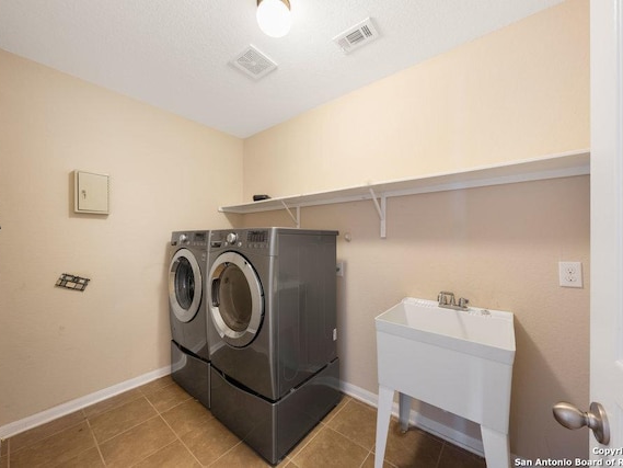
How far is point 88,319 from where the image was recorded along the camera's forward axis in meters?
1.84

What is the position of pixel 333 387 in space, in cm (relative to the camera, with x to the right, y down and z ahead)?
(16, 111, 178)

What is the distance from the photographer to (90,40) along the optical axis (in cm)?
148

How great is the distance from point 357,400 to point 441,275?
3.74ft

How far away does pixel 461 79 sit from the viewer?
4.81 feet

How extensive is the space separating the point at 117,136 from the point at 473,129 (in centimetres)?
255

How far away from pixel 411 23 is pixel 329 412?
8.10ft

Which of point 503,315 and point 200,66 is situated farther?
point 200,66

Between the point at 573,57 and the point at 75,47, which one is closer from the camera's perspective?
the point at 573,57

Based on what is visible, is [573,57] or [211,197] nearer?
[573,57]

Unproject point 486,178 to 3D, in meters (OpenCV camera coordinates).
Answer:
(0.98, -0.31, 1.35)

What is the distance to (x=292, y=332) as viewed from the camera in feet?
4.77

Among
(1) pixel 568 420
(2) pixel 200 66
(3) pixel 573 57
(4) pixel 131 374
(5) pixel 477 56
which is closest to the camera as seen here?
(1) pixel 568 420

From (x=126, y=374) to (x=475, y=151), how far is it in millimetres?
2969

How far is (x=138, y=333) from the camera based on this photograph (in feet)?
6.77

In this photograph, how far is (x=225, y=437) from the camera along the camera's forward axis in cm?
152

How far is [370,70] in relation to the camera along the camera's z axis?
5.60ft

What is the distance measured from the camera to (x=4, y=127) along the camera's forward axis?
5.05 ft

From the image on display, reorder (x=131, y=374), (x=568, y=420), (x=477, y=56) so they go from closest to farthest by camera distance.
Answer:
1. (x=568, y=420)
2. (x=477, y=56)
3. (x=131, y=374)

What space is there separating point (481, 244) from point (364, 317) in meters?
0.92

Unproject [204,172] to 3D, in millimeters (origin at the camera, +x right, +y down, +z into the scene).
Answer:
(-1075, -617, 2497)

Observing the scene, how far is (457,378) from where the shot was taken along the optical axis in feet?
3.33

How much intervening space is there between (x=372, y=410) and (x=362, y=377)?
0.21 m
